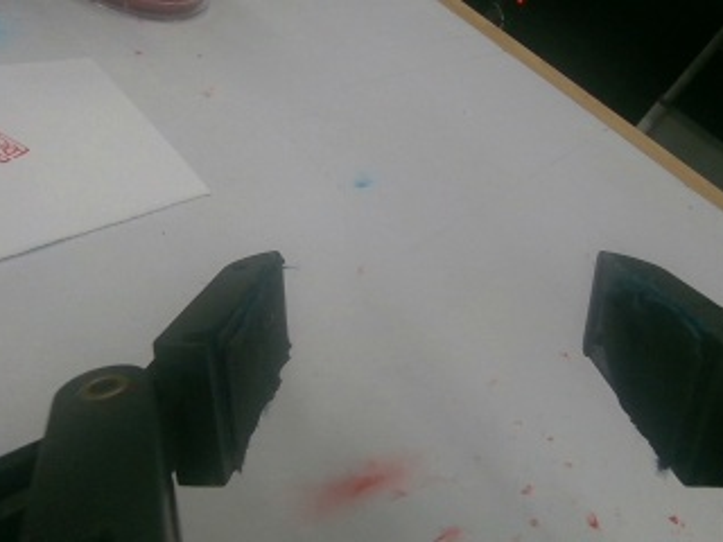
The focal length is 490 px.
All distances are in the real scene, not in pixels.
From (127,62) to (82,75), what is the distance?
1.02 inches

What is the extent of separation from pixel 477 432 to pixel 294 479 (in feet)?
0.23

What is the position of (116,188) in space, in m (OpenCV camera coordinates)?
(-0.098, -0.033, 0.206)

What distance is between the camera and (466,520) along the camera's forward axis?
16.0 cm

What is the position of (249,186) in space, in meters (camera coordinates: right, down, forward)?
(-0.050, -0.039, 0.230)

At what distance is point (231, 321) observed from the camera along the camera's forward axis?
74 mm

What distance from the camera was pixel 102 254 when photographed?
0.18 metres

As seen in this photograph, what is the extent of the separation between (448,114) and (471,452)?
23.5 cm

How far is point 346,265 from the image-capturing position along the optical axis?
0.22 meters

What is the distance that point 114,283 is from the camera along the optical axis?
17.9 centimetres

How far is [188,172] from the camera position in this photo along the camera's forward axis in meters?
0.22

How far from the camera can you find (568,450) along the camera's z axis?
188 mm

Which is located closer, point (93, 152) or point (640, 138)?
point (93, 152)

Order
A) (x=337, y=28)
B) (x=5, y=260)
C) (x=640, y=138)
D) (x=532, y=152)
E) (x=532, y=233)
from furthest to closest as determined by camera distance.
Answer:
(x=640, y=138)
(x=337, y=28)
(x=532, y=152)
(x=532, y=233)
(x=5, y=260)

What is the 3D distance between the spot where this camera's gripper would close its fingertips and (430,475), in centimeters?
8.4

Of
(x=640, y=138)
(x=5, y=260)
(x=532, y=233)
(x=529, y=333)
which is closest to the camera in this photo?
(x=5, y=260)

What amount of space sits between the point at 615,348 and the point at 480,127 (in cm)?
27.3

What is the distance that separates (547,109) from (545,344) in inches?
9.62

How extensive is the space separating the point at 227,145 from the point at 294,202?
0.150ft

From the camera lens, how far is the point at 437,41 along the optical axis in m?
0.41

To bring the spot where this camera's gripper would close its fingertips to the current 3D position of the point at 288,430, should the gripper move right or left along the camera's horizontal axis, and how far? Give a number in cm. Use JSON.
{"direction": "left", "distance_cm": 4.1}

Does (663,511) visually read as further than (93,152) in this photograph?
No

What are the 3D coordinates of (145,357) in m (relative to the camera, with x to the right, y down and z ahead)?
(-0.069, 0.028, 0.164)

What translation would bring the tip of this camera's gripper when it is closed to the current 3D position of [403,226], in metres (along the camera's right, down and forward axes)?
(0.004, -0.028, 0.133)

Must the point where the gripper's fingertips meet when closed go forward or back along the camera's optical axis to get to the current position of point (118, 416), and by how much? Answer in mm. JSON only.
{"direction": "back", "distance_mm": 50}

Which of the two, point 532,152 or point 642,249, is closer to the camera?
point 642,249

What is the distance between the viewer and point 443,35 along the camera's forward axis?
420 millimetres
